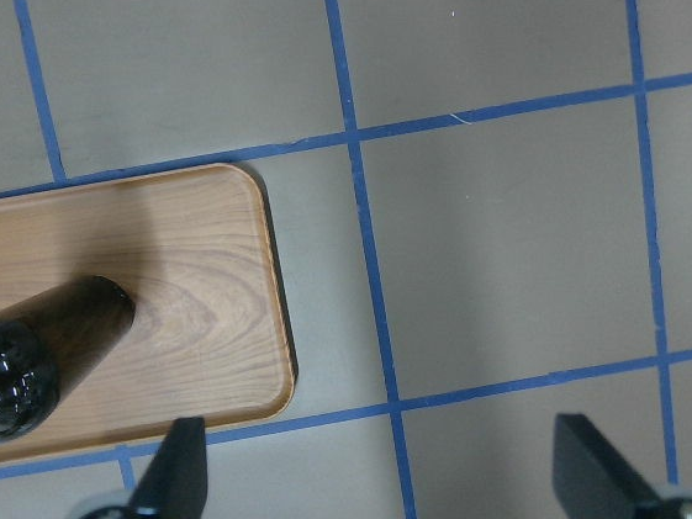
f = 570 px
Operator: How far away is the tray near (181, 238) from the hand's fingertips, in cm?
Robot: Around 34.9 centimetres
